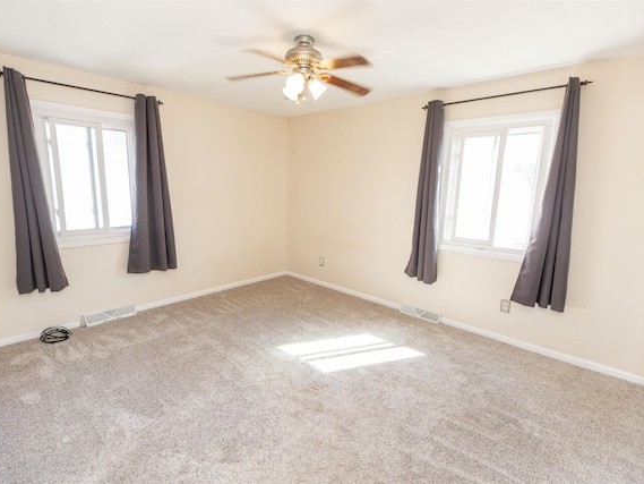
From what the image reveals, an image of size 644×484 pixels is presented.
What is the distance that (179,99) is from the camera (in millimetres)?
3706

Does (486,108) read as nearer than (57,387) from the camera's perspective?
No

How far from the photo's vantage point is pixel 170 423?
6.55 feet

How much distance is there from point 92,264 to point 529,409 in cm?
397

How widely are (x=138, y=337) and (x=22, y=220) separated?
1.39 meters

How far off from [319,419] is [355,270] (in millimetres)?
2491

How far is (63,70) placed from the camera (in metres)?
2.89

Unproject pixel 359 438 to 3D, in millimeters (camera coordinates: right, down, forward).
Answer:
(217, 1152, 1951)

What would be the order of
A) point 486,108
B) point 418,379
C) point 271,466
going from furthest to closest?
point 486,108
point 418,379
point 271,466

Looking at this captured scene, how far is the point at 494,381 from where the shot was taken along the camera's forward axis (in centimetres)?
258

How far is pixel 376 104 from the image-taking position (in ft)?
12.9

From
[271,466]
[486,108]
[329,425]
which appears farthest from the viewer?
[486,108]

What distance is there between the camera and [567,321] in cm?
291

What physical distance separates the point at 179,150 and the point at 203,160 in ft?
1.04

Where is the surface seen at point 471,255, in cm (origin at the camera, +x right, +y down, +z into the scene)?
(151, 14, 341)

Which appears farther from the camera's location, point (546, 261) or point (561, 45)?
point (546, 261)

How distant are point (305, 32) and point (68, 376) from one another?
298cm

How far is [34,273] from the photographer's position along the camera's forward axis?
111 inches

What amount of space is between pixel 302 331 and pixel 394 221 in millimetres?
1678

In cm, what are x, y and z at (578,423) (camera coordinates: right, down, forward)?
(163, 115, 216)

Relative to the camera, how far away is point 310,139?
4689mm

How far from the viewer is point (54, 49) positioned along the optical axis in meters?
2.47

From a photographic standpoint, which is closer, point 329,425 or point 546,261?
point 329,425
